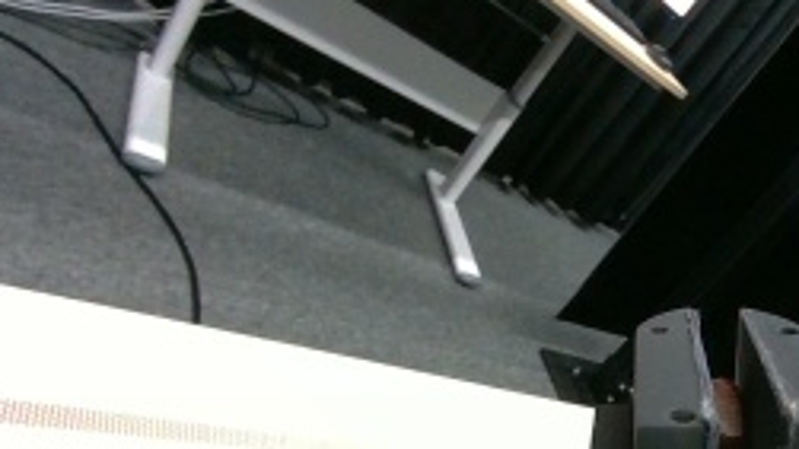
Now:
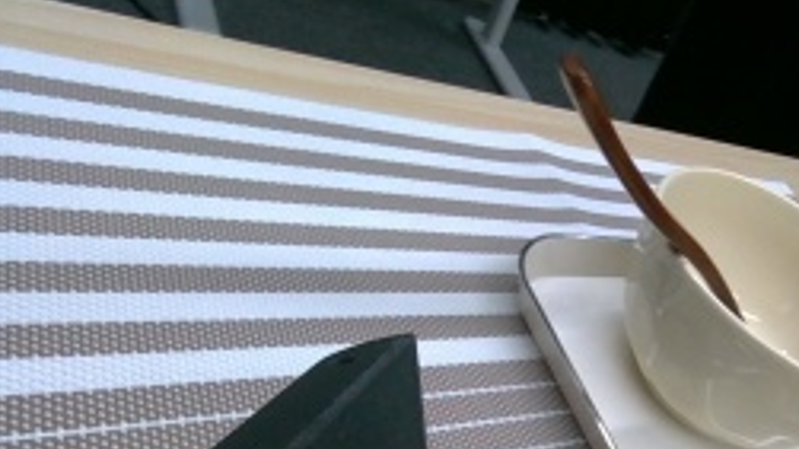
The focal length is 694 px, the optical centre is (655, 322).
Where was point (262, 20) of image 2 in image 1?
[217, 141]
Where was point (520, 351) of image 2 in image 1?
out of view
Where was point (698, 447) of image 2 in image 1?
out of view
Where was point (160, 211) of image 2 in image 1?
out of view
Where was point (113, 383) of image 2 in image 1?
out of view
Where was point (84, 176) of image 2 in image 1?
out of view
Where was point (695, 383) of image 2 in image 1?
out of view
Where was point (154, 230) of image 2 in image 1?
out of view
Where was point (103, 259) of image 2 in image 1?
out of view
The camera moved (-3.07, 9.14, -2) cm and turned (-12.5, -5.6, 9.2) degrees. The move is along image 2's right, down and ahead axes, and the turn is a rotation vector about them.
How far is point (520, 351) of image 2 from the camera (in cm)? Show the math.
Same point in image 1: out of view, so can't triangulate
Depth by eye ~ 25.8 cm
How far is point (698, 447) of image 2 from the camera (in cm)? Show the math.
Same point in image 1: out of view, so can't triangulate
Depth by eye ~ 26.6 cm
